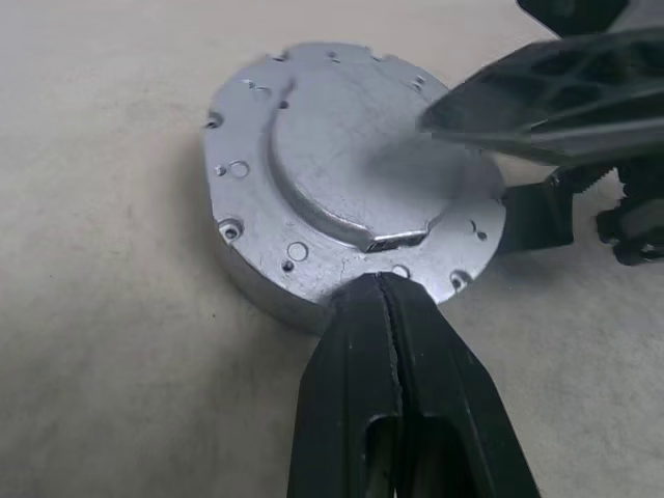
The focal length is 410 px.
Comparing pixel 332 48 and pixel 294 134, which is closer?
pixel 294 134

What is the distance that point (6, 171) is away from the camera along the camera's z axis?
12.7 cm

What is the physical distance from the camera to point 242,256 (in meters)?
0.096

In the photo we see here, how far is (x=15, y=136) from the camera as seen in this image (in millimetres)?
136

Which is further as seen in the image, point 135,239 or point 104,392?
point 135,239

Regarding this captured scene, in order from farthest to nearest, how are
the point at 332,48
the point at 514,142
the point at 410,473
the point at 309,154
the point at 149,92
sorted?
the point at 149,92, the point at 332,48, the point at 309,154, the point at 514,142, the point at 410,473

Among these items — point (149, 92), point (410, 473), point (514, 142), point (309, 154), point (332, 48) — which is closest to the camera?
point (410, 473)

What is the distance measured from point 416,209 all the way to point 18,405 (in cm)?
10.5

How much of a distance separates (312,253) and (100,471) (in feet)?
0.220

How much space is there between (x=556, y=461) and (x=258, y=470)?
0.092 metres

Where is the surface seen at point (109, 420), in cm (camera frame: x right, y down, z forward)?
(-5.2, 3.9, 9.4)

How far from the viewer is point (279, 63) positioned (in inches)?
4.92

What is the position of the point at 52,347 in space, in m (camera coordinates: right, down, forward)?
(-0.069, 0.024, 0.100)

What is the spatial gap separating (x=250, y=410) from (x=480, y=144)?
8.5 cm

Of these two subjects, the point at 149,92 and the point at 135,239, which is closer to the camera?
the point at 135,239

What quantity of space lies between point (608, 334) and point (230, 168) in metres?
0.159

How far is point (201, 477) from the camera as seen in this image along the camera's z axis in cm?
9.2

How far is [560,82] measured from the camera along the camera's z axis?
0.080m

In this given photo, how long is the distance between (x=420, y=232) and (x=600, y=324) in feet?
0.365

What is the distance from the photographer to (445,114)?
96 millimetres

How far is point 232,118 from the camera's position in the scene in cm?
11.1

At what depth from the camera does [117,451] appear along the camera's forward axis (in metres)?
0.091

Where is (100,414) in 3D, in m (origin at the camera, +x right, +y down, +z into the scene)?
(-0.054, 0.038, 0.094)
